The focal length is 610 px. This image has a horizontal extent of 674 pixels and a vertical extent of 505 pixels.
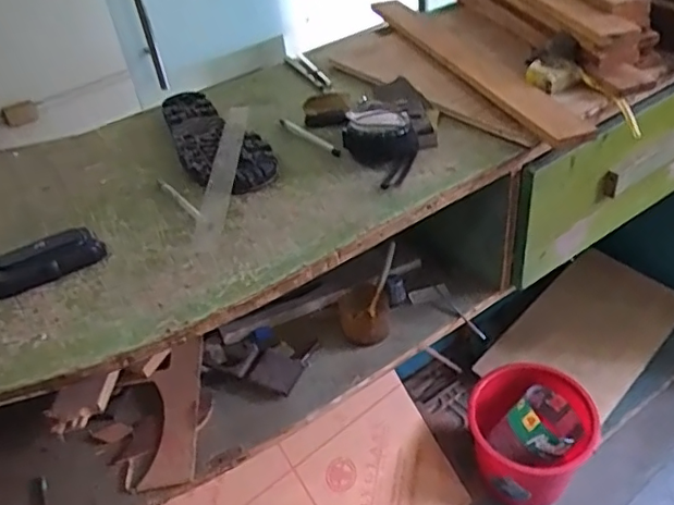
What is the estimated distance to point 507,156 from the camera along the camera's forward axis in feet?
2.362

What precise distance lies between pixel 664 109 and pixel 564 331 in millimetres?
998

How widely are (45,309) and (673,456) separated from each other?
1.487 meters

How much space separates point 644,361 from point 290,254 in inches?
55.39

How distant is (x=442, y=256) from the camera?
900 mm

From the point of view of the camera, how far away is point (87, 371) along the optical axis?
534mm

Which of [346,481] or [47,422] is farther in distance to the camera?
[346,481]

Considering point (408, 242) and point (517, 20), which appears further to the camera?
point (517, 20)

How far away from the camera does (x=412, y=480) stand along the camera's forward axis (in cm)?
134.5

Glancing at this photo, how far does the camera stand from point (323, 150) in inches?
30.25

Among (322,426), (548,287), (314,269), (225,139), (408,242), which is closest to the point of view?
(314,269)

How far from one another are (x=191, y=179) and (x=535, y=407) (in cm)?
103.4

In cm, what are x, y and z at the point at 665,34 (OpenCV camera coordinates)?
(44.2, -29.3, 81.5)

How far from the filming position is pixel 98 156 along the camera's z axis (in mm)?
809

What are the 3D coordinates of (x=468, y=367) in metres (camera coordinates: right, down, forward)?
(0.364, 0.317, 1.689)

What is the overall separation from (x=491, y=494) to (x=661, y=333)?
0.739m

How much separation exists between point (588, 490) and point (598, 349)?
40.8 cm

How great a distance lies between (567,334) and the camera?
67.37 inches

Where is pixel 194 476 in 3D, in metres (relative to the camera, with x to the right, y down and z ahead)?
(-0.157, 0.246, 0.679)

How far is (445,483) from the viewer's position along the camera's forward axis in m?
1.355

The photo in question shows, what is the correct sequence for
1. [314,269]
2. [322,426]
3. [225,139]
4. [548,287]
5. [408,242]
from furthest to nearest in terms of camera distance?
[548,287]
[322,426]
[408,242]
[225,139]
[314,269]

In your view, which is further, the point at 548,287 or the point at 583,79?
the point at 548,287

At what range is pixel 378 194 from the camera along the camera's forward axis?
682 millimetres
